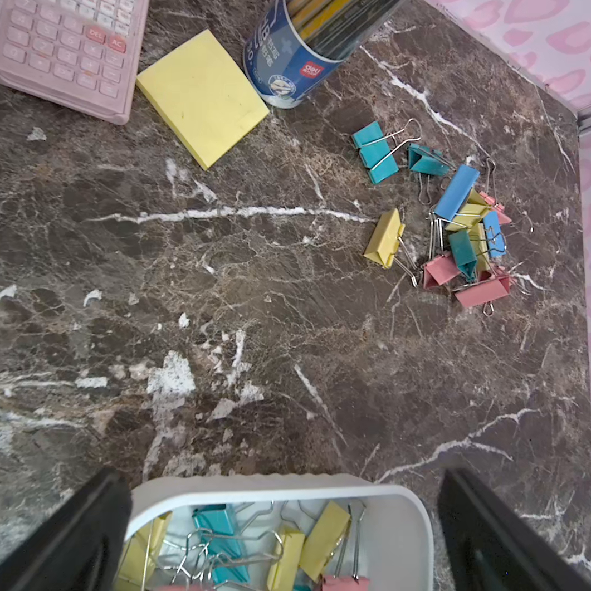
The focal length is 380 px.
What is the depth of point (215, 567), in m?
0.251
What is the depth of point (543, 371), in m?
0.509
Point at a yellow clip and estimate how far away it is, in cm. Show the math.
Position in the image: (383, 244)
Edge pixels: (376, 263), (398, 211)
Span in the image = √((398 - 376)² + (263 - 211)²) = 56 px
Actual span ≈ 5.6 cm
Distance from the camera = focal length · actual span / span in the image = 380 · 5.6 / 56 = 38.0 cm
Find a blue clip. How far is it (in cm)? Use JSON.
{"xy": [461, 184], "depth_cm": 37.0}
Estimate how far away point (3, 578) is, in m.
0.060
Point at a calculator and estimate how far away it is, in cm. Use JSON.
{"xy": [71, 3], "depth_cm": 24.0}
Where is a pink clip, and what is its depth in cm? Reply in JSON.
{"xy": [439, 270], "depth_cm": 39.7}
